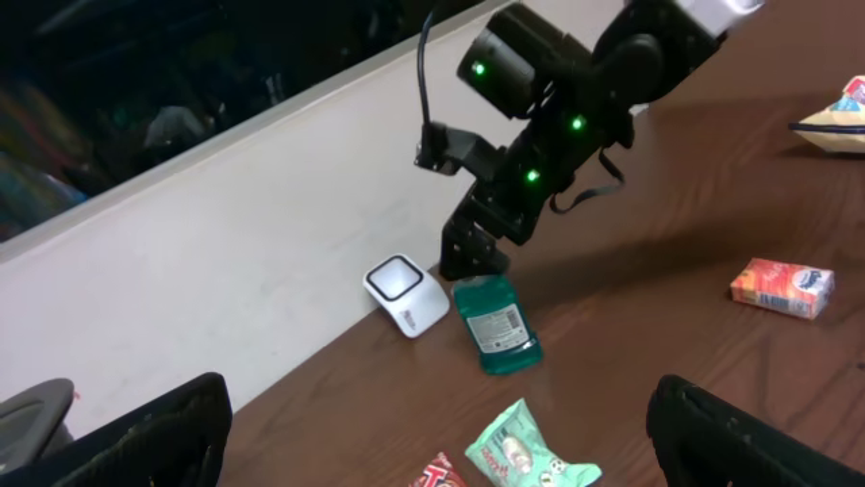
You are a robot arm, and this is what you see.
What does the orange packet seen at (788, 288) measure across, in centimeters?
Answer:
4.9 centimeters
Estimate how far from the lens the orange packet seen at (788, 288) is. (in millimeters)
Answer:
434 millimeters
